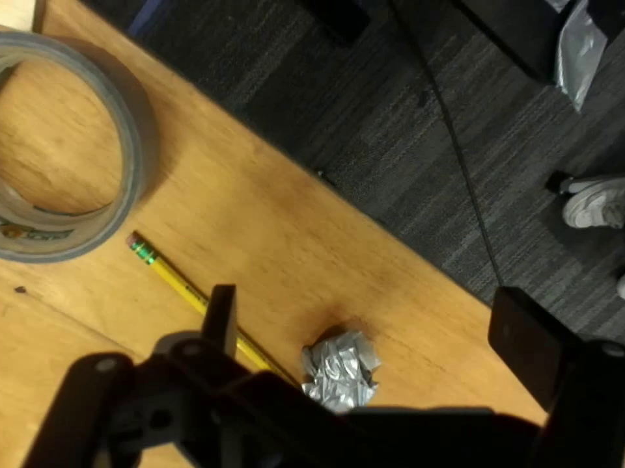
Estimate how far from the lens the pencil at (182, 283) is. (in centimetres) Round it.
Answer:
The camera is 25 centimetres from the pencil at (182, 283).
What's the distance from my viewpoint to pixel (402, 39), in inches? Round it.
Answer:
Pixel (402, 39) sits about 43 inches away.
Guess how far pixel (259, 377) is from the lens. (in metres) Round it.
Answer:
0.10 metres or so.
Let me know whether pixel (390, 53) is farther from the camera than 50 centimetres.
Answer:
Yes
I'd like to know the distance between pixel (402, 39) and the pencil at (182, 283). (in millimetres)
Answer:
Around 983 millimetres, point to point.
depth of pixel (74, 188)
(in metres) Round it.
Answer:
Maybe 0.23 metres.
